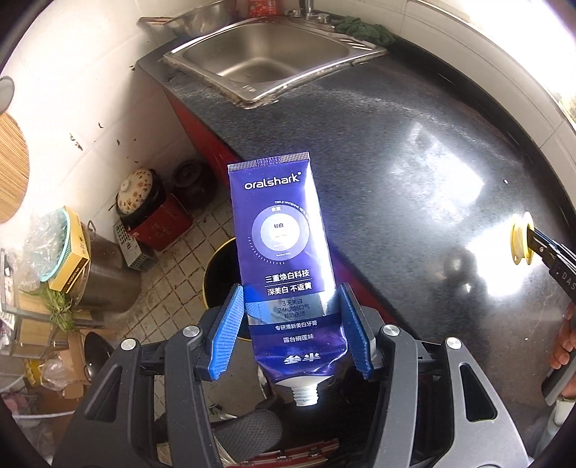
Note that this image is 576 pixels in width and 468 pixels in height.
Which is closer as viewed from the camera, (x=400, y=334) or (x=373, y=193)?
(x=400, y=334)

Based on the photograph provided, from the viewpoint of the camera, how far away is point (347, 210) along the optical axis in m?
0.233

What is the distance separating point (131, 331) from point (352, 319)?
1.335 m

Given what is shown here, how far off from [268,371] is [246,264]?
0.061m

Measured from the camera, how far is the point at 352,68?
343 millimetres

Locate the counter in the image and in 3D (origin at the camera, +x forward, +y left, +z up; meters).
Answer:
[414,162], at (0.252, -0.171, 0.101)

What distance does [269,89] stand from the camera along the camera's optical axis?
31.1 centimetres

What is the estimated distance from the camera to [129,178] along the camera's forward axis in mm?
810

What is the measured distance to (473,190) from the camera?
0.234 m

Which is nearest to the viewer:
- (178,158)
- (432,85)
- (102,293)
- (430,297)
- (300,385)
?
(300,385)

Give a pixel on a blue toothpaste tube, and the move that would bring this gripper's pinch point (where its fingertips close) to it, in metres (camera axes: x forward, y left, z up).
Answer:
(283, 259), offset (-0.014, 0.002, 0.023)

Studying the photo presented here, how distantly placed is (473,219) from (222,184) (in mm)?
1148

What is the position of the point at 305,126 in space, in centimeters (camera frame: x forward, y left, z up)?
(28.1, -2.4, 15.5)

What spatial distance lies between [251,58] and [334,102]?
1.779 feet

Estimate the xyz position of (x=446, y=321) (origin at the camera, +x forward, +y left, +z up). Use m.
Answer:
(0.182, -0.172, -0.091)

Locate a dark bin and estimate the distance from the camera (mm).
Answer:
(220, 274), 564 mm

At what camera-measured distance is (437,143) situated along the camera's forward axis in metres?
0.264

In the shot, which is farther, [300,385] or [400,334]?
[300,385]

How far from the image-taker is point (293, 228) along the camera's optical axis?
4.75 inches

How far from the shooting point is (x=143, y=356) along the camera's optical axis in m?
0.062
